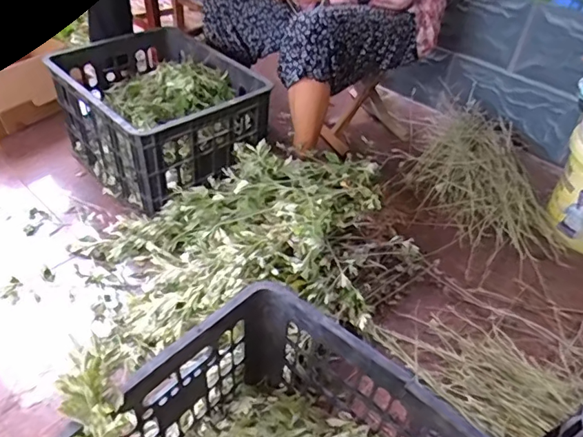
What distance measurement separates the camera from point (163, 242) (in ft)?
3.684

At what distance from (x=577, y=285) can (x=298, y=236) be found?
2.135ft

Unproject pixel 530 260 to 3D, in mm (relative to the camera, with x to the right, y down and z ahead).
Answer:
(557, 97, 1151)

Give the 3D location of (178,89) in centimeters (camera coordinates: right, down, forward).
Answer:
(-29.0, -33.1, 127.1)

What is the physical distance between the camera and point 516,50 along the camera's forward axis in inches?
60.66

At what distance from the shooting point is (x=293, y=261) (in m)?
0.974

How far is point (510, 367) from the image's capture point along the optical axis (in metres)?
0.873

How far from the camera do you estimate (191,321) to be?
90.7 centimetres

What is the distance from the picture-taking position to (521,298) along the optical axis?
107.6cm

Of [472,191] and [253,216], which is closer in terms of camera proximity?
[253,216]

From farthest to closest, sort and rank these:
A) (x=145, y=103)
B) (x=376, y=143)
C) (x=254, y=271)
(x=376, y=143), (x=145, y=103), (x=254, y=271)

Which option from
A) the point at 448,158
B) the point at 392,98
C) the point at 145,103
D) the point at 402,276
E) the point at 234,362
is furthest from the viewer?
the point at 392,98

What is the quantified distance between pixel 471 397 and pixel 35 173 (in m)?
1.224

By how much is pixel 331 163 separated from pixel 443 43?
0.746 metres

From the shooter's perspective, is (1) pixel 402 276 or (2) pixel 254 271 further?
(1) pixel 402 276

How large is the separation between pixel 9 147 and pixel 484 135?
4.594ft

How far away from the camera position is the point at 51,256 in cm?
108.5

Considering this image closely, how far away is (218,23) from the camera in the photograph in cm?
147.4

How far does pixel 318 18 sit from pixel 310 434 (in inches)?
31.37

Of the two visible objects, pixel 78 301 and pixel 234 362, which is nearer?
pixel 234 362

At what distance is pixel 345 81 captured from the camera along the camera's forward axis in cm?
119.9

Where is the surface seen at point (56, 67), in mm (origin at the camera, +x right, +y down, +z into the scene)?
(-577, -369, 1211)

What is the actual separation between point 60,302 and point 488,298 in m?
0.892
